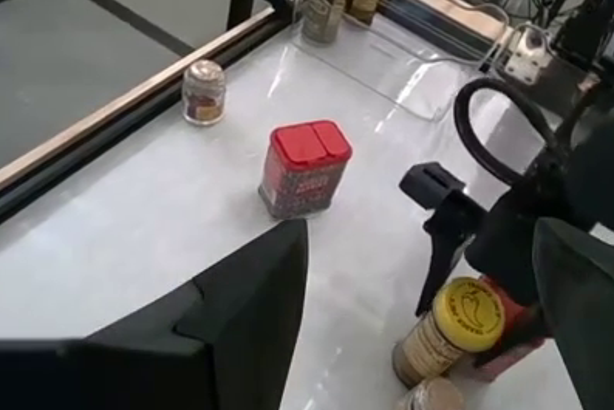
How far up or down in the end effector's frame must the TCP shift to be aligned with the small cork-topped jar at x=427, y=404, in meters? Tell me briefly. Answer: The gripper should go 0.225 m down.
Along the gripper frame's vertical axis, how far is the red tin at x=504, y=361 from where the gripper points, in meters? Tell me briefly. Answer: You'd move 0.227 m down.
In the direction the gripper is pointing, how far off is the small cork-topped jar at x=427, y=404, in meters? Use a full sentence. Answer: Counting only the direction the gripper points, the small cork-topped jar at x=427, y=404 is ahead of the jaw tips by 0.170 m.
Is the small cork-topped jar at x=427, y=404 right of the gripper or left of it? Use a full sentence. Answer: In the photo, the small cork-topped jar at x=427, y=404 is found to the right of the gripper.
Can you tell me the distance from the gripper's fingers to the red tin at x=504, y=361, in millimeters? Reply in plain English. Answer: Straight-line range from the fingertips to the red tin at x=504, y=361: 324 mm.
